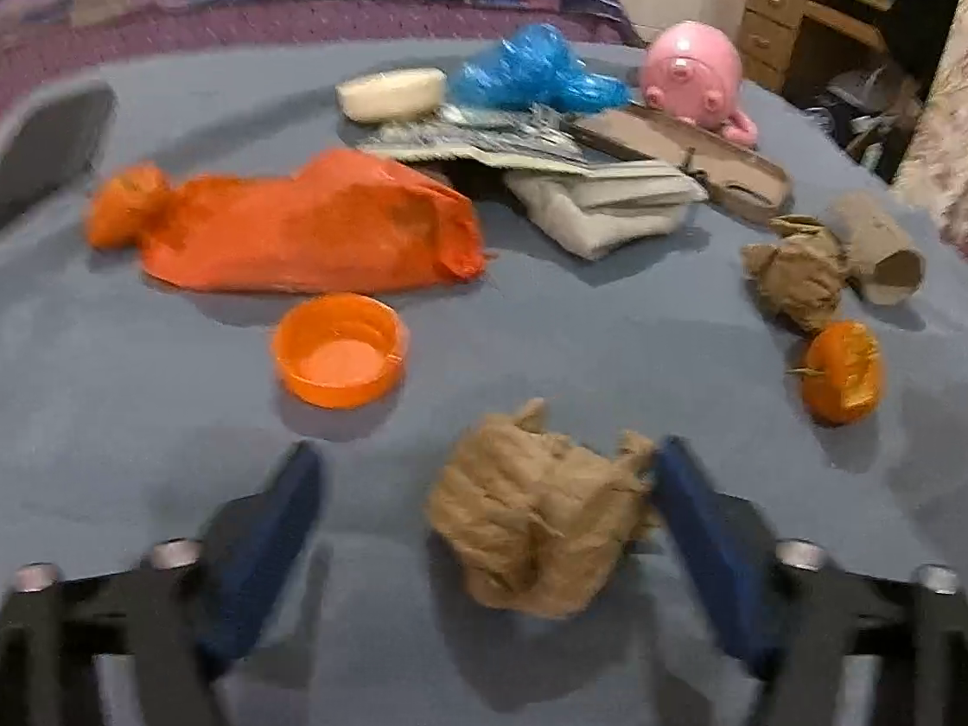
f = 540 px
Operator: Determine whether the orange cap seen at [339, 360] is narrower than 0.06 m.
Robot: yes
Operator: When you look at this photo, can you tell me which of the two, the orange peel seen at [842, 371] or the table seen at [54, 419], is positioned farther away from the camera that took it? Answer in a sentence.
Robot: In terms of distance to the camera, between the orange peel seen at [842, 371] and the table seen at [54, 419] the larger belongs to the orange peel.
Operator: What's the distance between the orange peel seen at [842, 371] and the table seen at [54, 419]? Answer in a sentence.
Robot: As the crow flies, the orange peel seen at [842, 371] to the table seen at [54, 419] is 0.268 m.
Operator: I need the actual distance from the orange cap seen at [339, 360] to the paper wad seen at [539, 516], not the on-screen one. Answer in a sentence.
Robot: The Euclidean distance from the orange cap seen at [339, 360] to the paper wad seen at [539, 516] measures 0.089 m.
Operator: Nearer to camera: the orange cap seen at [339, 360], or the paper wad seen at [539, 516]? Answer in a sentence.
Robot: Looking at the orange cap seen at [339, 360] and the paper wad seen at [539, 516], what sits nearer the lens is the paper wad.
